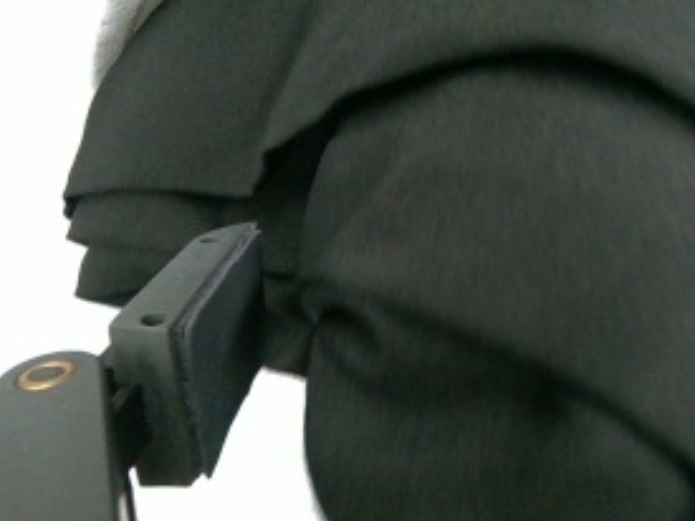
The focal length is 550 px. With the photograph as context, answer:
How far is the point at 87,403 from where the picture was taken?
0.070m

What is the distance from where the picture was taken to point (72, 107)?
0.546ft

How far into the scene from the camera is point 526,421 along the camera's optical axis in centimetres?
6.5

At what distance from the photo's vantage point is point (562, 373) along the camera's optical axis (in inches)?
2.48

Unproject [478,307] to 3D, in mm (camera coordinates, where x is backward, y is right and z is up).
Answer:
(-67, 16, -6)

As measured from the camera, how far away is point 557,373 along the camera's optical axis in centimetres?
6.3

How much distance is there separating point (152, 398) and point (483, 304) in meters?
0.047

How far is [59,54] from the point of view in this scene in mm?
172

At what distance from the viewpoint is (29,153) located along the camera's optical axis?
0.532 ft

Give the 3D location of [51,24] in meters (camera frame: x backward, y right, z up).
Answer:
(-0.175, -0.089, 0.072)

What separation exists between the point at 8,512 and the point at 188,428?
0.027 metres

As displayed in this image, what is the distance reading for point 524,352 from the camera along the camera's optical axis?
0.212 ft

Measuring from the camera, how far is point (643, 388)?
6.0cm

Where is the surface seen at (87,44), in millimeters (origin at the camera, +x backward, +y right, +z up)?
(-173, -78, 65)
